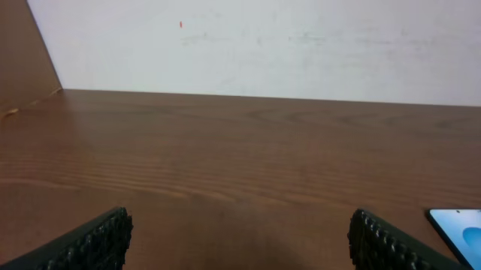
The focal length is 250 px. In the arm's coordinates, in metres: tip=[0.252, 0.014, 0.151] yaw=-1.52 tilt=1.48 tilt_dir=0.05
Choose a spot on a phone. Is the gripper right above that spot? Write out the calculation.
Phone: pixel (456, 222)
Spot straight below the gripper: below the image
Gap right in the image ≈ 0.254 m
Gap up in the image ≈ 0.124 m
Image right, in the arm's axes = (cos(yaw), sin(yaw)) = (cos(-1.52), sin(-1.52)) = (0.051, -0.999)
Image up, in the arm's axes = (-sin(yaw), cos(yaw)) = (0.999, 0.051)
Move = gap right × image right + gap up × image up = 0.254 × (0.051, -0.999) + 0.124 × (0.999, 0.051) = (0.137, -0.247) m
Target = tip + move = (0.252, 0.014) + (0.137, -0.247) = (0.389, -0.233) m
Length of the move = √(0.137² + (-0.247)²) = 0.282 m
Lined up (within 0.02 m)? 0.282 ≥ 0.02, so no
